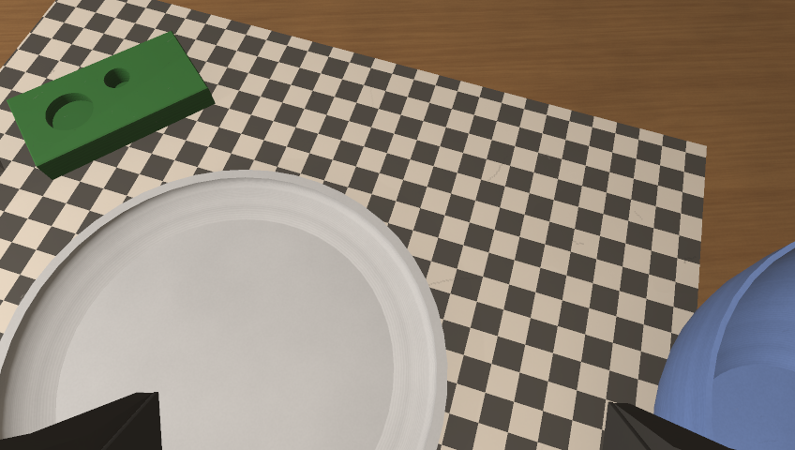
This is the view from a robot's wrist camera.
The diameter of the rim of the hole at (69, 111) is 2.0 centimeters.
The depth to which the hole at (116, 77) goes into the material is 0.9 centimeters.
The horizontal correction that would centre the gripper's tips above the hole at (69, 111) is 19.1 centimeters.
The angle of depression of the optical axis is 66°.
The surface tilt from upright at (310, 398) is 90°.
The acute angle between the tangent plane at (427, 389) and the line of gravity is 56°.
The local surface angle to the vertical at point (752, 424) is 90°.
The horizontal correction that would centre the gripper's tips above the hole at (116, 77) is 19.4 centimeters.
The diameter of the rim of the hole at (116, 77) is 1.2 centimeters.
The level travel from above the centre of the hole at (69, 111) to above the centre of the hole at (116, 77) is 2.5 centimeters.
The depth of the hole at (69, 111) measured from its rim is 0.5 centimeters.
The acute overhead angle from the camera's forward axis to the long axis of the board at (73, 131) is 51°.
